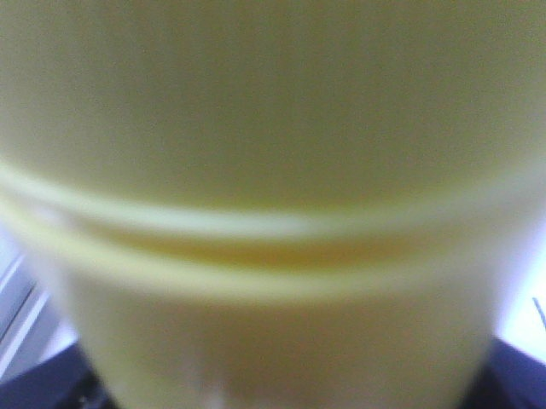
In this image, the depth of the point at (x=473, y=226) is roughly 12 inches.
Of the point at (x=512, y=255) and the point at (x=176, y=247), the camera is farther from the point at (x=512, y=255).
The point at (x=519, y=180) is at a depth of 12 inches.
Relative to the camera, the point at (x=71, y=100) sits at a depth of 6 inches.
